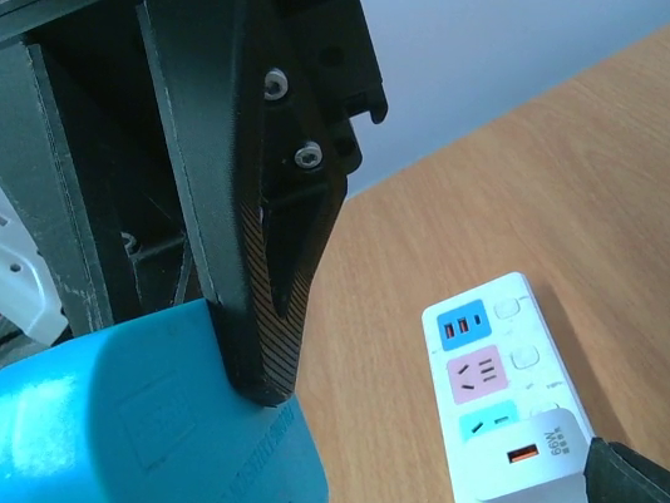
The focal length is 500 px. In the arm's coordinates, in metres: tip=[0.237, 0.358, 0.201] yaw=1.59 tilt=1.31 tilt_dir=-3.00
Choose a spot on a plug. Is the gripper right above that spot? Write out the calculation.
Plug: pixel (138, 474)
Going straight down, the gripper lands: below the picture
Gap right in the picture ~ -0.007 m
Gap up in the picture ~ -0.022 m, after correcting for the viewing angle (in raw pixels, the point is above the landing spot)
Picture right, in the arm's axes = (cos(yaw), sin(yaw)) = (cos(1.59), sin(1.59)) = (-0.019, 1.000)
Picture up, in the arm's axes = (-sin(yaw), cos(yaw)) = (-1.000, -0.019)
Move = gap right * picture right + gap up * picture up = -0.007 * (-0.019, 1.000) + (-0.022) * (-1.000, -0.019) = (0.022, -0.007) m
Goal = tip + move = (0.237, 0.358) + (0.022, -0.007) = (0.259, 0.351) m
Length of the move = sqrt(0.022**2 + (-0.007)**2) = 0.023 m
Lined up (within 0.02 m)? 0.023 >= 0.02, so no
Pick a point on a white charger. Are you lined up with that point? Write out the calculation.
White charger: pixel (533, 468)
Going straight down, the gripper lands: below the picture
Gap right in the picture ~ 0.013 m
Gap up in the picture ~ 0.051 m
Picture right, in the arm's axes = (cos(yaw), sin(yaw)) = (cos(1.59), sin(1.59)) = (-0.019, 1.000)
Picture up, in the arm's axes = (-sin(yaw), cos(yaw)) = (-1.000, -0.019)
Move = gap right * picture right + gap up * picture up = 0.013 * (-0.019, 1.000) + 0.051 * (-1.000, -0.019) = (-0.051, 0.012) m
Goal = tip + move = (0.237, 0.358) + (-0.051, 0.012) = (0.186, 0.370) m
Length of the move = sqrt((-0.051)**2 + 0.012**2) = 0.052 m
Lined up (within 0.02 m)? 0.052 >= 0.02, so no
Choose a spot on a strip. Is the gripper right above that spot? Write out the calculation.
Strip: pixel (489, 326)
Going straight down, the gripper lands: below the picture
Gap right in the picture ~ -0.001 m
Gap up in the picture ~ 0.176 m
Picture right, in the arm's axes = (cos(yaw), sin(yaw)) = (cos(1.59), sin(1.59)) = (-0.019, 1.000)
Picture up, in the arm's axes = (-sin(yaw), cos(yaw)) = (-1.000, -0.019)
Move = gap right * picture right + gap up * picture up = -0.001 * (-0.019, 1.000) + 0.176 * (-1.000, -0.019) = (-0.176, -0.004) m
Goal = tip + move = (0.237, 0.358) + (-0.176, -0.004) = (0.061, 0.354) m
Length of the move = sqrt((-0.176)**2 + (-0.004)**2) = 0.176 m
Lined up (within 0.02 m)? 0.176 >= 0.02, so no
